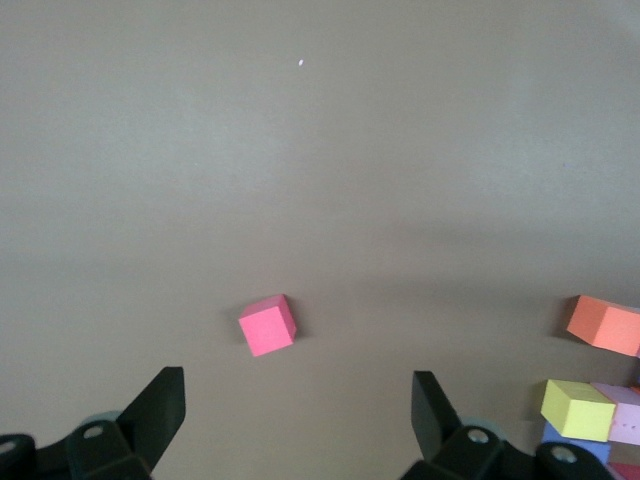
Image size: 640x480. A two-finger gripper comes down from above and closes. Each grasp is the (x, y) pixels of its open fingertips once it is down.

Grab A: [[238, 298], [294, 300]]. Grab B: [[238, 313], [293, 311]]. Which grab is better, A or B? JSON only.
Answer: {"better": "B", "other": "slips"}

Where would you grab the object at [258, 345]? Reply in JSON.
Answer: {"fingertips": [[239, 329], [296, 309]]}

